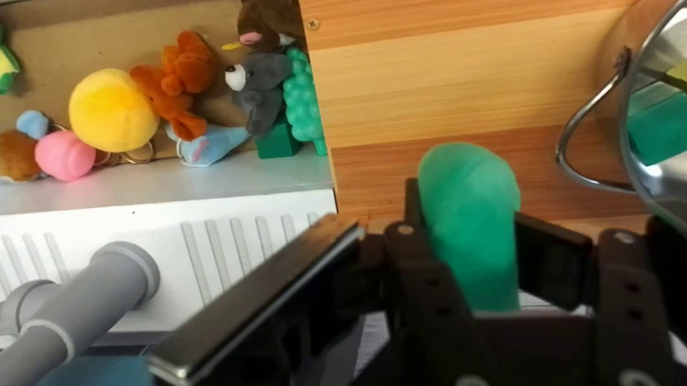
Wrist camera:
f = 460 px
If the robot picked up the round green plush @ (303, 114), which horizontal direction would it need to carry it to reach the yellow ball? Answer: left
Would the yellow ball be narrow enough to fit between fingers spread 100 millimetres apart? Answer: Yes
